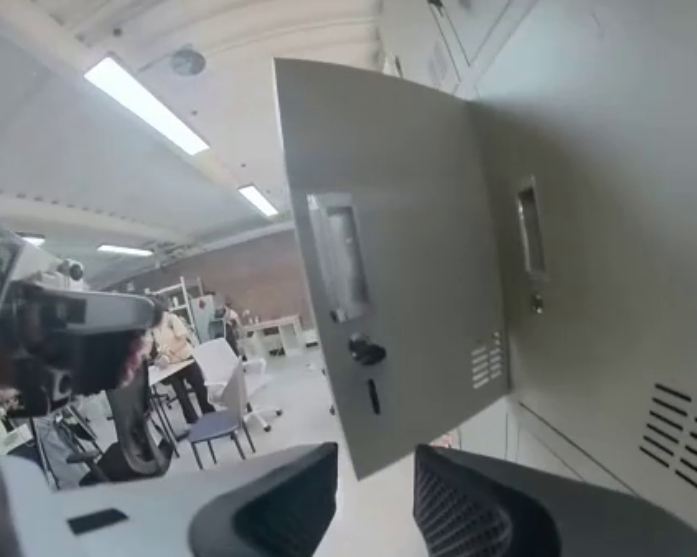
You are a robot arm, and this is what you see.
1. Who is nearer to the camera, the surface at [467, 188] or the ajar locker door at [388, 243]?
ajar locker door at [388, 243]
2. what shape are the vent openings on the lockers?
they're thin, elongated slots arranged in rows.
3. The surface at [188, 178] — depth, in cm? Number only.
285.3
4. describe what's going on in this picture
a gripper with two dark, textured fingertips is in front of a bank of grey metal lockers, and one locker door is swung open. behind it is a bright workroom with chairs, tables, shelves and a person standing near a table. long lights run along the pale ceiling, and there's a brownish wall at the far end.
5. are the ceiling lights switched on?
yes, they're lit
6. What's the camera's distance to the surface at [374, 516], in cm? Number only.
91.7
